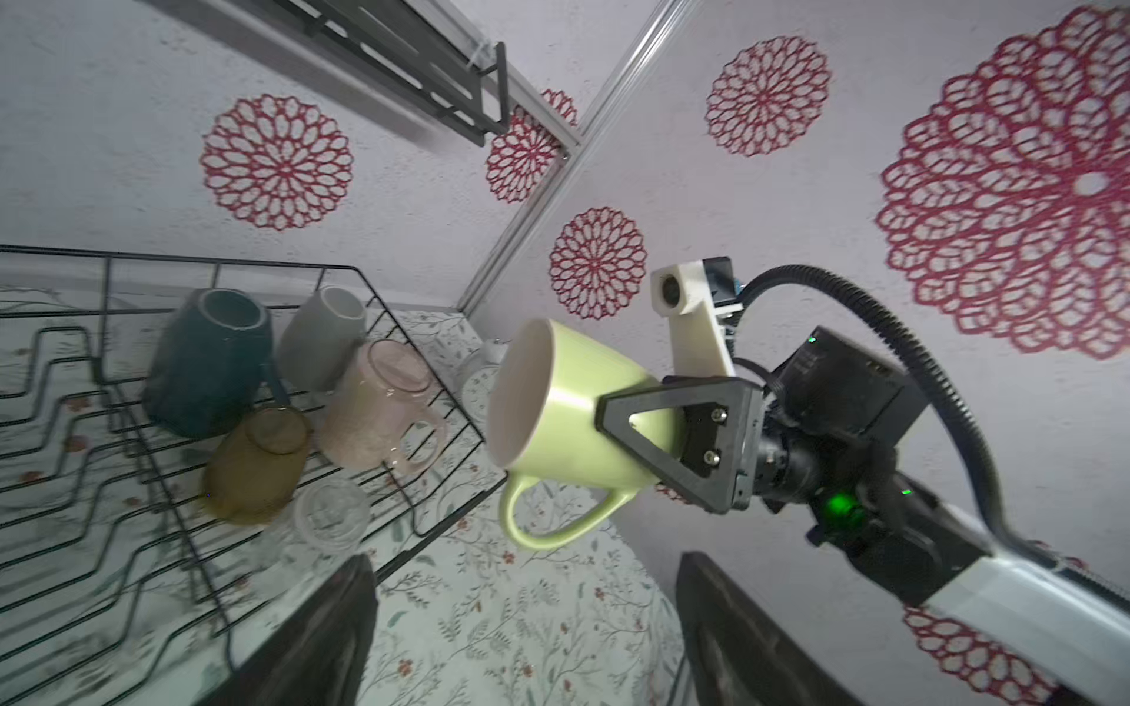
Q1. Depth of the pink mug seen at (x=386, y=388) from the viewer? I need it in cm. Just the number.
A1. 36.9

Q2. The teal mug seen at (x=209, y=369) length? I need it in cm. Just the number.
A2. 12.9

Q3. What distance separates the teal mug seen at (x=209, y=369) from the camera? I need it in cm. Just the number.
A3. 31.4

